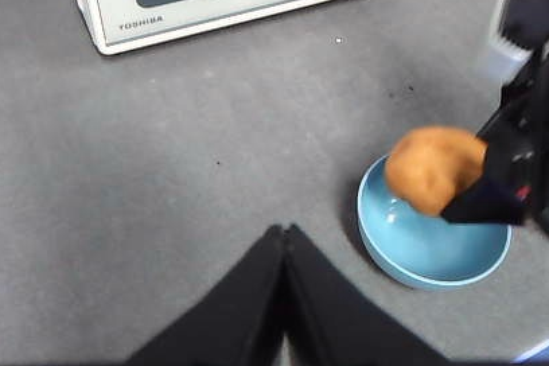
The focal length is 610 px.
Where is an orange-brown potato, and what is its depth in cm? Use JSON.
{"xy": [436, 160], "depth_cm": 43.6}
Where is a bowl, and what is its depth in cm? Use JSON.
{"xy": [427, 252], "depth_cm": 50.5}
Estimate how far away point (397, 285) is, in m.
0.500
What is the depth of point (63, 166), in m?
0.531
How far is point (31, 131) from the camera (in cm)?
54.9
